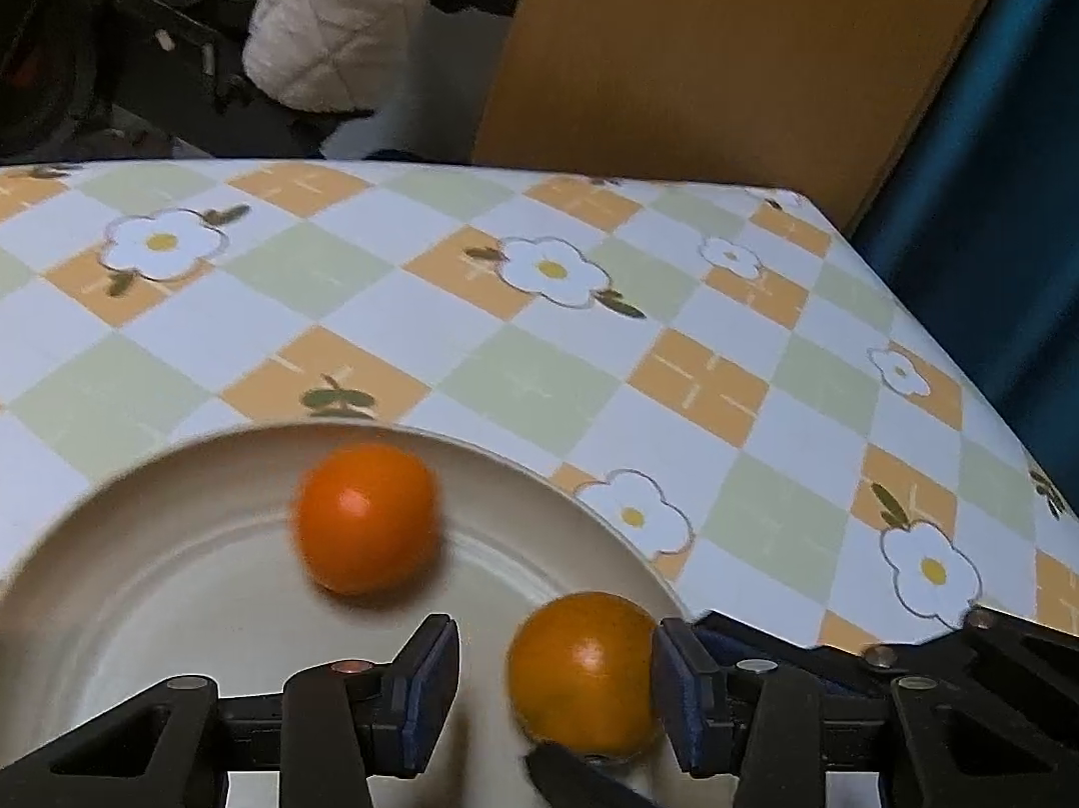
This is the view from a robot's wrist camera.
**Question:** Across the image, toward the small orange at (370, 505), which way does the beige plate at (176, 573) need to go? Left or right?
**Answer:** right

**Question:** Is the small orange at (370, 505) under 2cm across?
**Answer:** no

